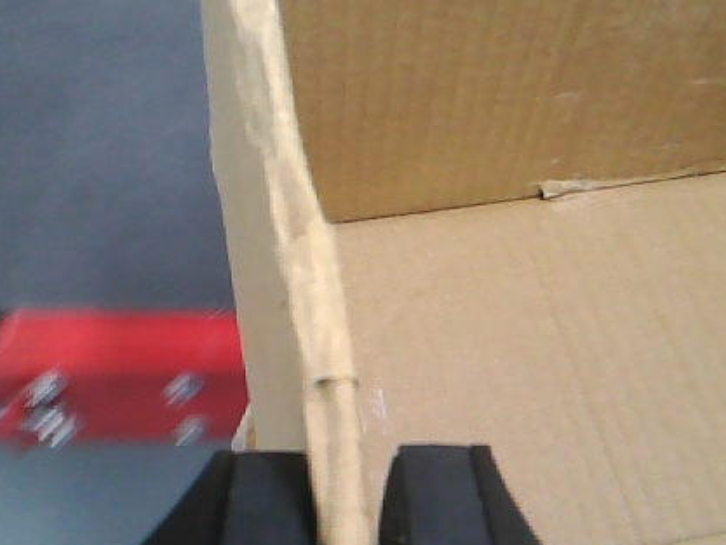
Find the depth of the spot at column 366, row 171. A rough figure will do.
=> 33 centimetres
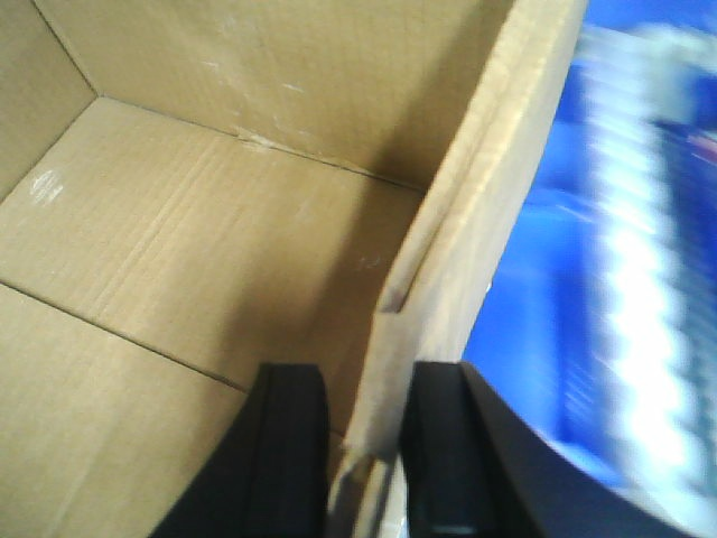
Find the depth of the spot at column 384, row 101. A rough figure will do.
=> 29 centimetres
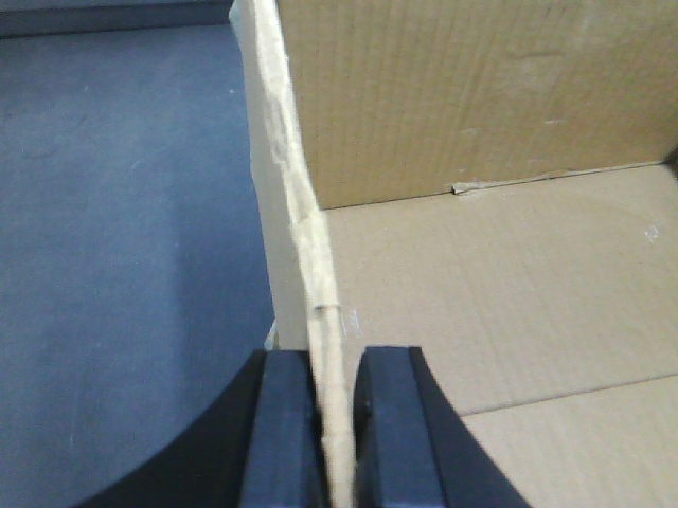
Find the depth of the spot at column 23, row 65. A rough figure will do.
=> 76 centimetres
